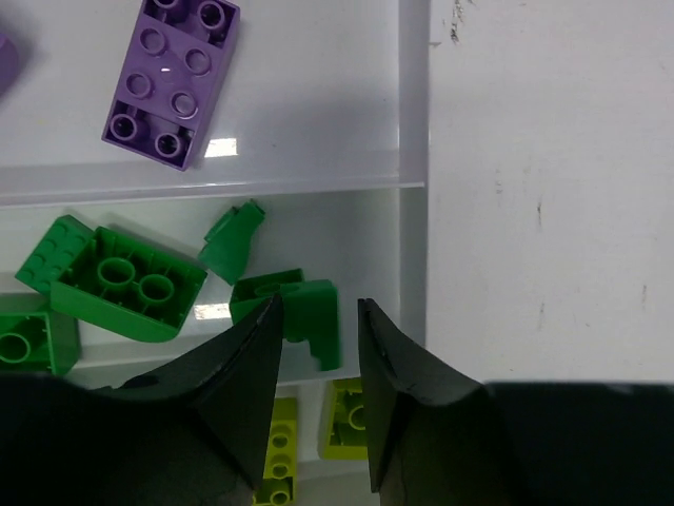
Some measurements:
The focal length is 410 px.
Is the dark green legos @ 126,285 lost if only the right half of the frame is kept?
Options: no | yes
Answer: yes
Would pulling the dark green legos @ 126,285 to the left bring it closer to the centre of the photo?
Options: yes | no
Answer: no
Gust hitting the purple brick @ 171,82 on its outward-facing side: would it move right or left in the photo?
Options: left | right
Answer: right
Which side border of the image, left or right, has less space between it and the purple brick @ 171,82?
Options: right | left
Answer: left
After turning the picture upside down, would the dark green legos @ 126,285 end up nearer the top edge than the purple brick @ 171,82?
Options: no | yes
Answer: yes
